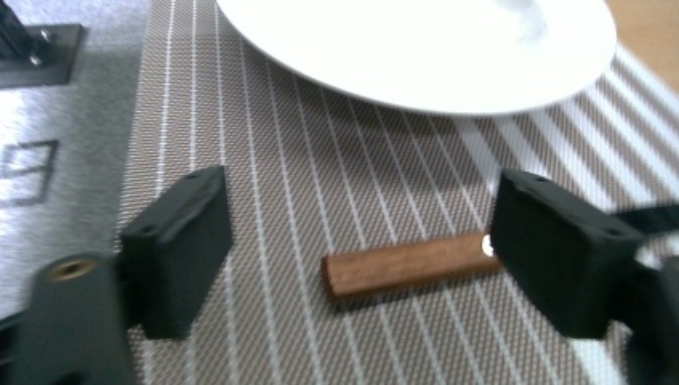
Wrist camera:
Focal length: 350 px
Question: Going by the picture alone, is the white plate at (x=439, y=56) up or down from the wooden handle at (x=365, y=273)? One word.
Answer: up

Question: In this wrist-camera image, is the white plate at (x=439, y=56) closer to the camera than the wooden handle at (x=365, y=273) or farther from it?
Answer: farther

